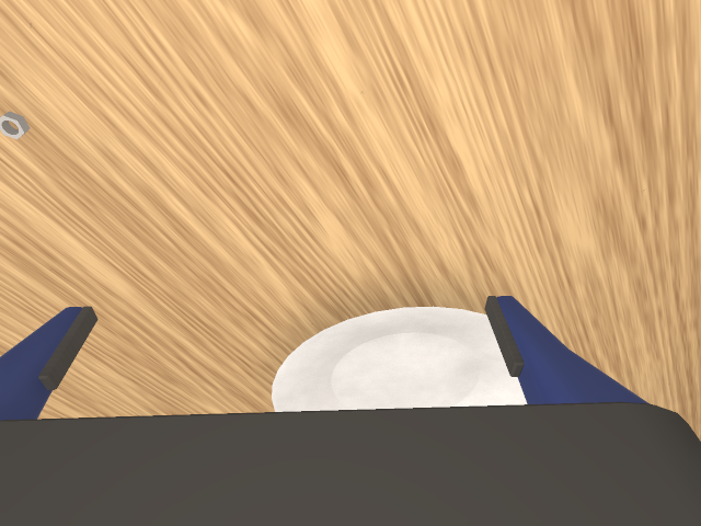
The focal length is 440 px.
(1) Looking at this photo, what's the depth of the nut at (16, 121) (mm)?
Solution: About 189 millimetres.
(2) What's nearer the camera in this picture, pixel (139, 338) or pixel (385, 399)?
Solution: Pixel (139, 338).
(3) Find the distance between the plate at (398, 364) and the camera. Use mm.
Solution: About 312 millimetres.
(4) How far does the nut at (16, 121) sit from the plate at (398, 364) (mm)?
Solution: About 255 millimetres.
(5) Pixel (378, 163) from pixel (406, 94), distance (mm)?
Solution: About 35 millimetres.
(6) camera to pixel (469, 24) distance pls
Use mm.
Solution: About 174 millimetres.
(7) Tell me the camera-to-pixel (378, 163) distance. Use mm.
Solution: About 213 millimetres.
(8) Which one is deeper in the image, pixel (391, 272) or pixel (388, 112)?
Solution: Pixel (391, 272).
